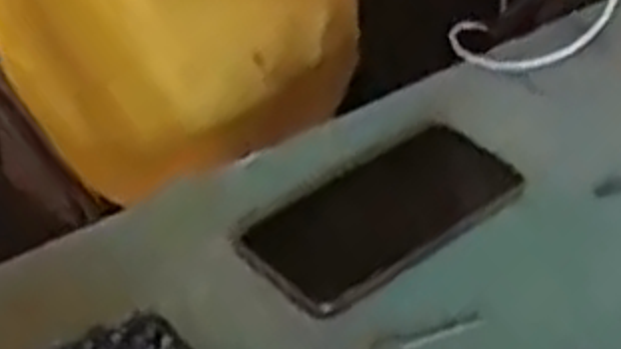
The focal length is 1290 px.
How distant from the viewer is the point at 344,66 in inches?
43.09

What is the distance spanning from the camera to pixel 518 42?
88.5cm

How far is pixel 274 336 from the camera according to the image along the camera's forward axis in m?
0.664

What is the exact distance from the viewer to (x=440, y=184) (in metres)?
0.741

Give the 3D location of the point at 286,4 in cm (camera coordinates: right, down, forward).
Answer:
(-1.7, -12.3, 94.0)

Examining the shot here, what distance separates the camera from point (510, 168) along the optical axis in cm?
75.6

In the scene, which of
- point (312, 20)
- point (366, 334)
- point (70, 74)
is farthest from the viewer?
point (312, 20)

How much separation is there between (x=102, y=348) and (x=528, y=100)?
0.365 meters

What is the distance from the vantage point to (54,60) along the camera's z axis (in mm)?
893

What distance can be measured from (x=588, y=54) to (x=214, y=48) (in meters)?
0.254

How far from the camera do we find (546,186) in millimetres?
751

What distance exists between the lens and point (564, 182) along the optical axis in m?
0.756

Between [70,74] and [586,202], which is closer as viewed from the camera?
[586,202]

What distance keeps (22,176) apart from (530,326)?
1018mm

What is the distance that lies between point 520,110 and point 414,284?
167mm

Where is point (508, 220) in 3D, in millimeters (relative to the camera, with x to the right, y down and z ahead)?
(112, 26, 728)

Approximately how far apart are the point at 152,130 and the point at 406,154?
22.0 cm

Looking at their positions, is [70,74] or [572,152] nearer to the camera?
[572,152]

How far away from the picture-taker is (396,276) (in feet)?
2.255

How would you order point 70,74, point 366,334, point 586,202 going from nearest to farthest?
1. point 366,334
2. point 586,202
3. point 70,74

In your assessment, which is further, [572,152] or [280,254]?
[572,152]

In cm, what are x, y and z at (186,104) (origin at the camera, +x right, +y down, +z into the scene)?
(-8.4, -4.8, 89.4)

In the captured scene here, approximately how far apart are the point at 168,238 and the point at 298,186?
81 mm
